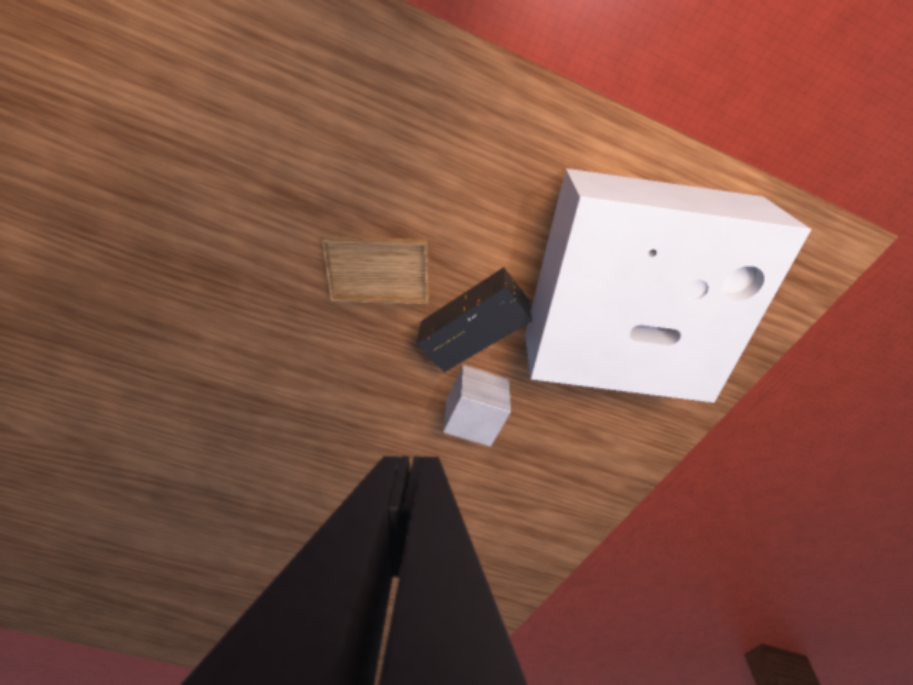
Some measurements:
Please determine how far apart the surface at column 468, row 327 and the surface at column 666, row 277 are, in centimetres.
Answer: 16.7
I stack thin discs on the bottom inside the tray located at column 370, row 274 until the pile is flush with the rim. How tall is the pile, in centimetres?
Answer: 0.8
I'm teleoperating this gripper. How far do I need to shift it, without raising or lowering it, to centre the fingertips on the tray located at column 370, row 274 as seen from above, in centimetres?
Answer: 13.7
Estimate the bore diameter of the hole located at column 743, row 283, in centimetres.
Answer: 3.0
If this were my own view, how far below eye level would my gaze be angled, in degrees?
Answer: 56
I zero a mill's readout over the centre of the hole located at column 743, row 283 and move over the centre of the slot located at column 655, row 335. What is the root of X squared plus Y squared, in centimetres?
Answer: 7.3
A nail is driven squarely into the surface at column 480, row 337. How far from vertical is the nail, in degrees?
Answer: 0
